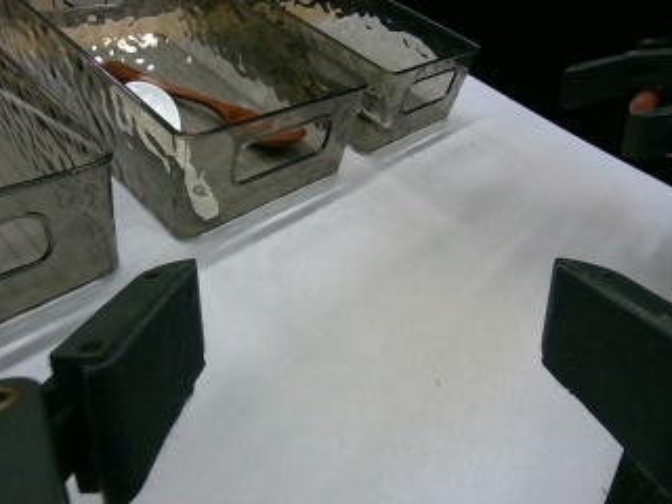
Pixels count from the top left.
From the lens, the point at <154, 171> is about 262 millimeters away.
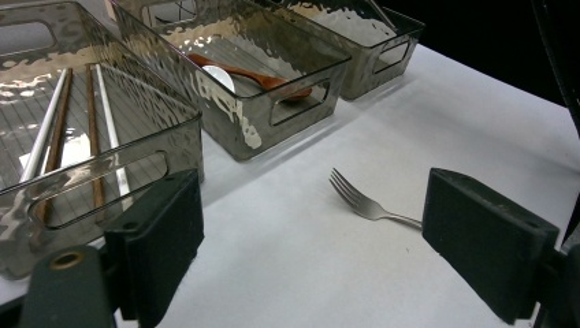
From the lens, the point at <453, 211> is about 81 millimeters away.
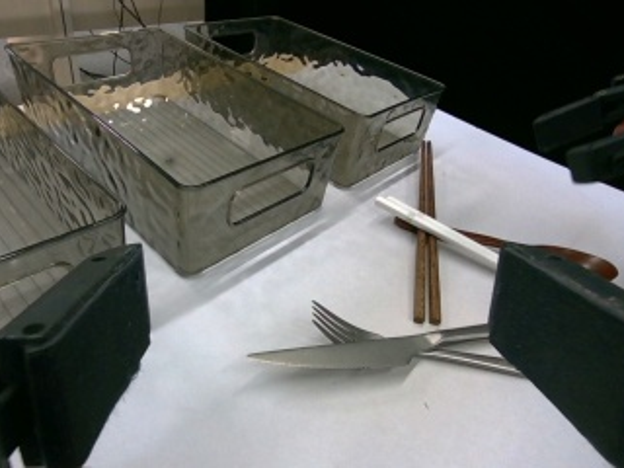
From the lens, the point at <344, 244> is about 347 millimeters away.
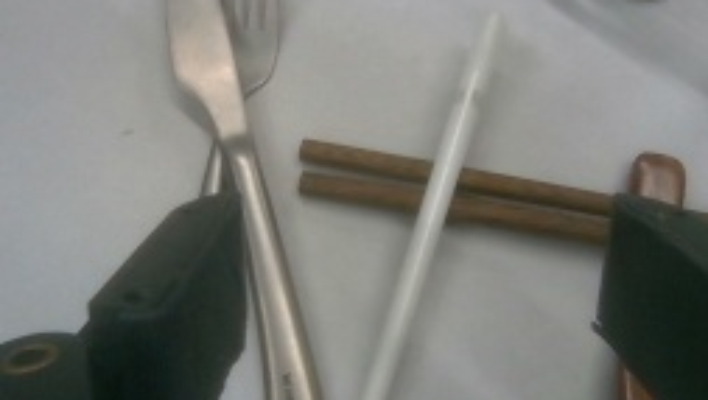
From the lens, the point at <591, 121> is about 200 millimeters away.
